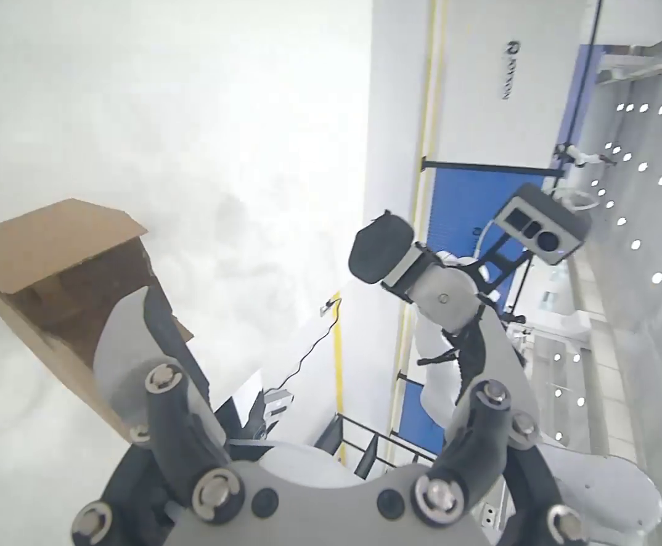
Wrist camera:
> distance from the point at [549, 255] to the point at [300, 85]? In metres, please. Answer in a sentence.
I get 0.36 m.
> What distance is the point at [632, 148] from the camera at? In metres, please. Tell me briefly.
Close to 4.20 m.
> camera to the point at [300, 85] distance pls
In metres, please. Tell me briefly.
About 0.40 m.
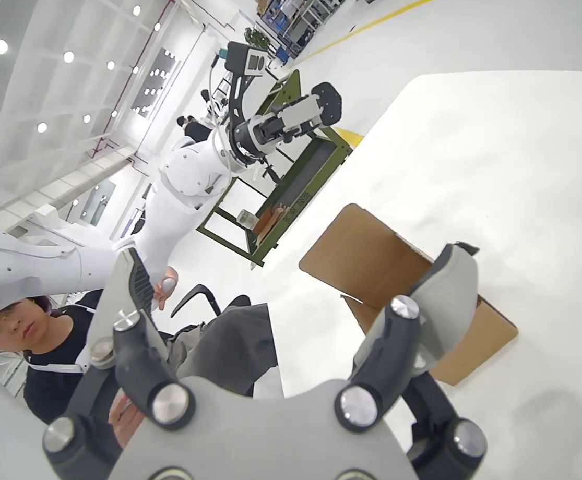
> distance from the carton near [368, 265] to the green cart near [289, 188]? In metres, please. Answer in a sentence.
I get 1.06 m.
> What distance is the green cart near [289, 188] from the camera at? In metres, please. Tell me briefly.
Close to 1.26 m.
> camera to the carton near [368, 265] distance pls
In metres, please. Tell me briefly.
About 0.25 m.
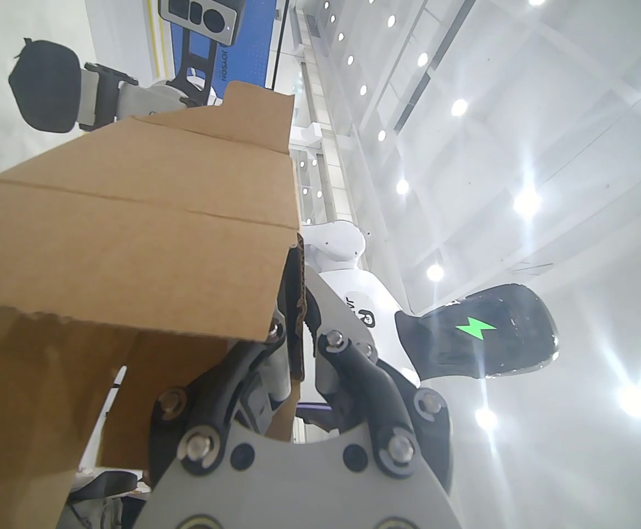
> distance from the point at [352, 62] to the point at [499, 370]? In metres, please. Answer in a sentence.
I get 7.30 m.
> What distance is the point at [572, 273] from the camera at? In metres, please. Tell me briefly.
Close to 3.62 m.
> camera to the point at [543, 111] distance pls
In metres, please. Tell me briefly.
About 3.72 m.
